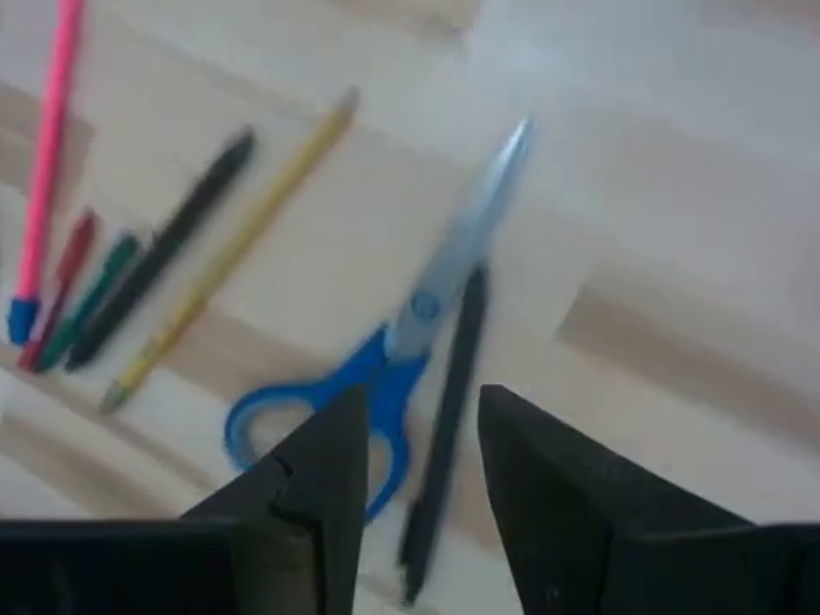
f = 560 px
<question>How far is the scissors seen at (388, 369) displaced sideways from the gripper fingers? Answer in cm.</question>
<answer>left: 0.4 cm</answer>
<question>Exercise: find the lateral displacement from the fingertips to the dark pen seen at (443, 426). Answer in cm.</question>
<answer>right: 1.9 cm</answer>
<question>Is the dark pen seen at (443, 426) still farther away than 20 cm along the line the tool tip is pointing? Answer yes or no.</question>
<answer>no</answer>
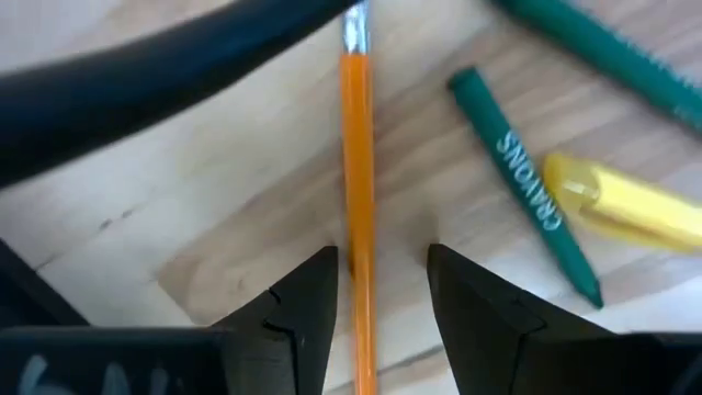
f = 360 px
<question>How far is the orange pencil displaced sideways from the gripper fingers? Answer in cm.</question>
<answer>left: 0.9 cm</answer>
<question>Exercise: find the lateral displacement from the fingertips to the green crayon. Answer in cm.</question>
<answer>right: 3.9 cm</answer>
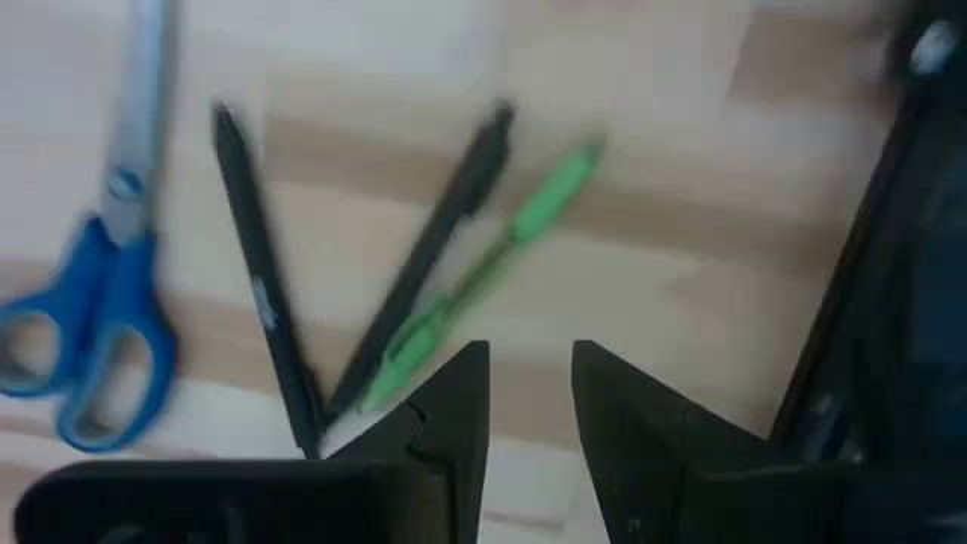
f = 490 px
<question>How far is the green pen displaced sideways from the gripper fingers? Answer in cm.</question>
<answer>left: 1.1 cm</answer>
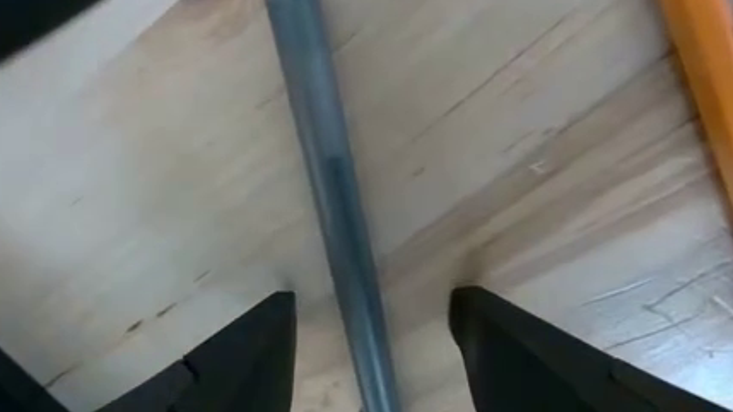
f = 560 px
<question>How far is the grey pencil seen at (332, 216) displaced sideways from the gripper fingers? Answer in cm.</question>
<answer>left: 1.0 cm</answer>
